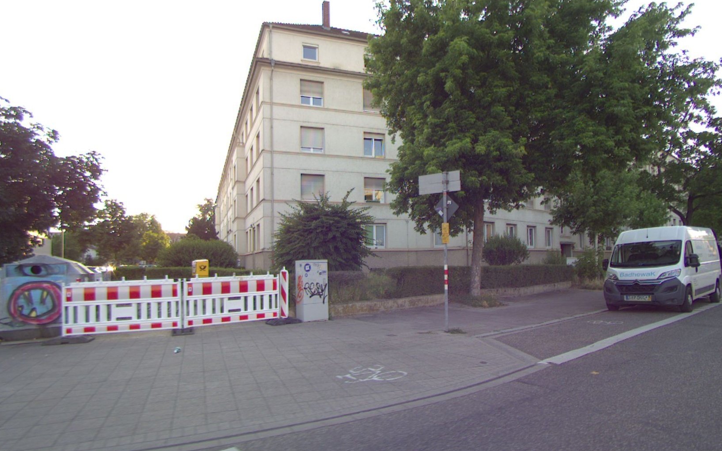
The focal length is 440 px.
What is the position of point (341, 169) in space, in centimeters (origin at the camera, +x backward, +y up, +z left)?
(-2929, 355, 136)

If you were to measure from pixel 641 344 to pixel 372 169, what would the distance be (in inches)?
936

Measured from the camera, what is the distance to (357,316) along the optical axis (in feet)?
35.7

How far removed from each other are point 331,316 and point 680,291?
31.3 ft

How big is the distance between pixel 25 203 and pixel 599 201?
2577 centimetres

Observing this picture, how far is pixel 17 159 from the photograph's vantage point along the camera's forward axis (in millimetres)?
15604

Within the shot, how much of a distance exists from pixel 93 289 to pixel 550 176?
488 inches

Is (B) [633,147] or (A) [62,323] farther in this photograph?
(B) [633,147]

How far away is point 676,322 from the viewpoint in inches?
375

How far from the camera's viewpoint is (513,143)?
37.0ft

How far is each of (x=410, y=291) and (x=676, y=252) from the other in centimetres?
756

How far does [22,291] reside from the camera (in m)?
8.06

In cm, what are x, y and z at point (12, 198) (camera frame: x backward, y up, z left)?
(-1607, 97, 1307)

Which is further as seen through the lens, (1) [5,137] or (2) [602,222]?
(2) [602,222]

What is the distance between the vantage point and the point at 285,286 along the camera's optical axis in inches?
399

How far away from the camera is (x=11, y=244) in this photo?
16.4m

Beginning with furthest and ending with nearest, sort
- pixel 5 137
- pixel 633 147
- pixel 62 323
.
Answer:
1. pixel 5 137
2. pixel 633 147
3. pixel 62 323

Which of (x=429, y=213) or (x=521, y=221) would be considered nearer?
(x=429, y=213)

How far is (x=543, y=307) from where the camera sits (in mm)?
13198

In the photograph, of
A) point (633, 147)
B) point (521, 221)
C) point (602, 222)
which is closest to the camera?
point (633, 147)

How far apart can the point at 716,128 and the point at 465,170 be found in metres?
35.1

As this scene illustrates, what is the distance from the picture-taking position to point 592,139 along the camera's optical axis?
1113 cm

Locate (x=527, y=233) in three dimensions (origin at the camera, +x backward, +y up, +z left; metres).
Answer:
(-35.51, -0.65, -13.42)
